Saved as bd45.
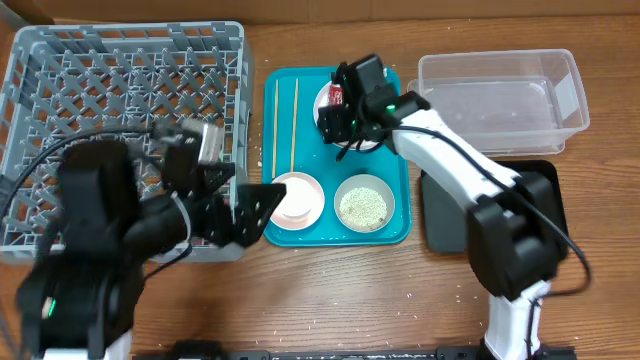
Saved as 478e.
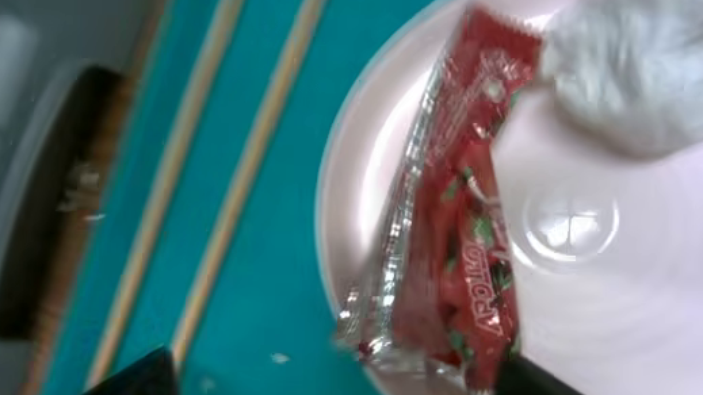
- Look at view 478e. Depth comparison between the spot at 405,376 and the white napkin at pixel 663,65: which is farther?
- The spot at 405,376 sits farther back.
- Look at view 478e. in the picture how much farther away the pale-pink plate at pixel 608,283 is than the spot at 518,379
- 7.7 centimetres more distance.
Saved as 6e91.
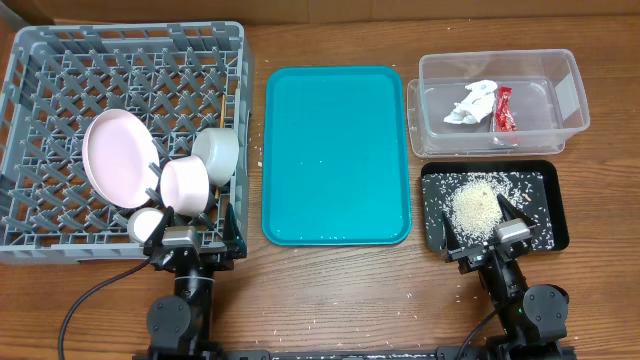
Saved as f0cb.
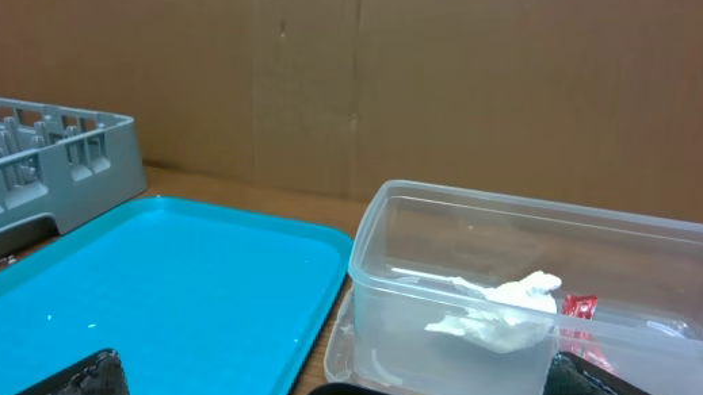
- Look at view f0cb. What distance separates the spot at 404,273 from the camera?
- Around 46.4 centimetres.
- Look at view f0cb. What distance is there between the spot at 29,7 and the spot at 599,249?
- Looks like 86.7 centimetres.
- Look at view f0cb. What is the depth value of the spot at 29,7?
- 68.3 centimetres.
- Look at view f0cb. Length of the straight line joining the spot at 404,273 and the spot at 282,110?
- My estimate is 30.3 centimetres.
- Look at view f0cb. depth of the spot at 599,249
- Roughly 42.2 centimetres from the viewpoint.
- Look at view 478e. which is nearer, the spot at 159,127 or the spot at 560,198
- That's the spot at 560,198.
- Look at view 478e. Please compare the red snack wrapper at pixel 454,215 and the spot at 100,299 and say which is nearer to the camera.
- It's the red snack wrapper at pixel 454,215.
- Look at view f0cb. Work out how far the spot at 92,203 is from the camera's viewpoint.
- Depth: 53.3 centimetres.
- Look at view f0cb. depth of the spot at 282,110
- The depth is 62.6 centimetres.
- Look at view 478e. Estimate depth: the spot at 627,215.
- The camera is 15.9 centimetres from the spot at 627,215.
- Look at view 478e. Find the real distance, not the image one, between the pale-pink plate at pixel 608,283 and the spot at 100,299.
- I get 22.8 centimetres.
